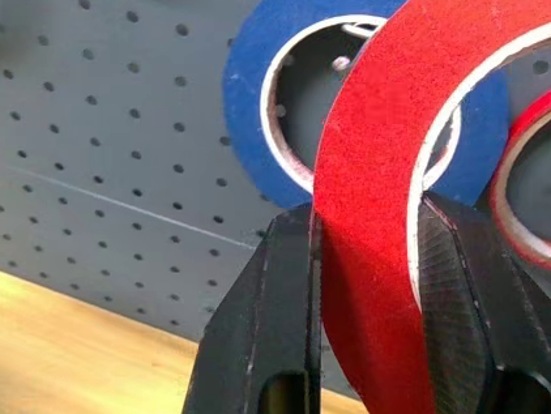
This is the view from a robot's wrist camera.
Is point <119, 297> farther from the camera than point <297, 180>? (Y/N) -> Y
Is point <140, 118> farther from the camera than point <118, 210>? (Y/N) -> N
Is point <550, 165> farther from the camera than point <285, 290>? (Y/N) -> Y
How far into the scene is point <431, 233>, counting from the camera? Answer in cm. No need to be exact. Write numbers in words. -> eight centimetres
How far is it from point <285, 290> over to point <297, 180>? Answer in cm. No need to be exact. Write numbers in words. -> seventeen centimetres
Q: distance between point <431, 233> and point <119, 297>? Answer in cm. No need to be exact. Write numbers in words. -> thirty-three centimetres
